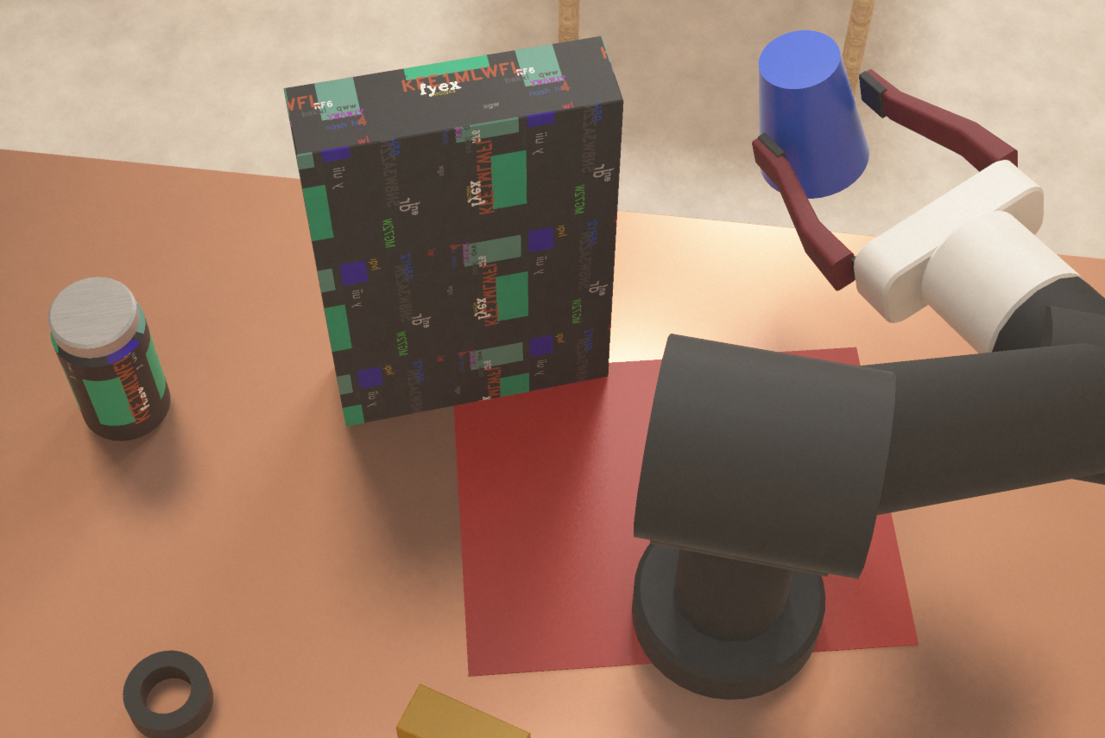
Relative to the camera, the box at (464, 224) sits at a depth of 107.1 centimeters.
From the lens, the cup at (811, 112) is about 112.1 centimeters away.
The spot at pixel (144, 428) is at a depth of 121.4 centimeters.
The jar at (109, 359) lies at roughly 114.0 centimeters from the camera.
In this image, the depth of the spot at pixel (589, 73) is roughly 102.0 centimeters.
